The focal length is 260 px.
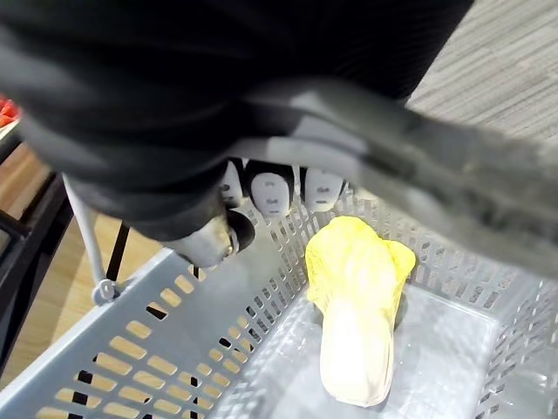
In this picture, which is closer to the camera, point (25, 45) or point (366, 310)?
point (25, 45)

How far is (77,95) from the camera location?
4.4 centimetres

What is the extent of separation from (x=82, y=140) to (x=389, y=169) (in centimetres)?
6.6

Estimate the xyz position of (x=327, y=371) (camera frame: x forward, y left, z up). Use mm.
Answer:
(237, -50, -137)

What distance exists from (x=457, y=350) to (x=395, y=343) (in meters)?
0.057

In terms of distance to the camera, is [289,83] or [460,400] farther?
[460,400]

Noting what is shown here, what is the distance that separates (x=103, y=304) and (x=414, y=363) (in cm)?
28.0

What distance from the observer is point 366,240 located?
0.919ft

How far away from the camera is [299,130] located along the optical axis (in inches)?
2.40

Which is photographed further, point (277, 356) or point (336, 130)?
point (277, 356)

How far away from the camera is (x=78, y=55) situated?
41mm

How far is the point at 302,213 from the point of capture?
0.287 metres

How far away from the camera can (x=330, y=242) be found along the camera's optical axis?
286mm

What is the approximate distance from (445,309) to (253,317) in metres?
0.209

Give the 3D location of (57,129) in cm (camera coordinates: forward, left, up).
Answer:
(5.0, 4.1, 1.7)

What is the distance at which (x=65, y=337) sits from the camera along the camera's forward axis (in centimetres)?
15.1

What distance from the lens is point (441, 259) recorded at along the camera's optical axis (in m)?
0.266
